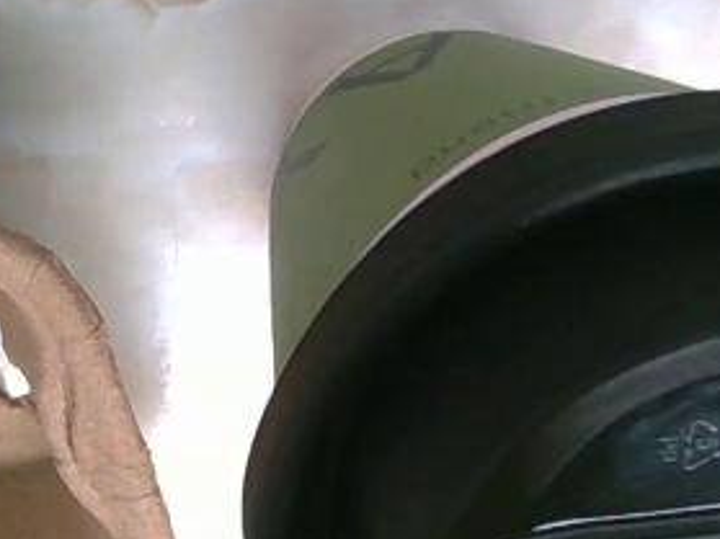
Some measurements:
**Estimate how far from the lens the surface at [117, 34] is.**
18cm

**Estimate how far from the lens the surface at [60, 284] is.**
15cm

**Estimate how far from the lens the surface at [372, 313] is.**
8cm

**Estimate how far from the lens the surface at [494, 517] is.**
8cm

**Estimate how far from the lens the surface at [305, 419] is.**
9cm

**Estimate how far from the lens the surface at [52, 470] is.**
21cm

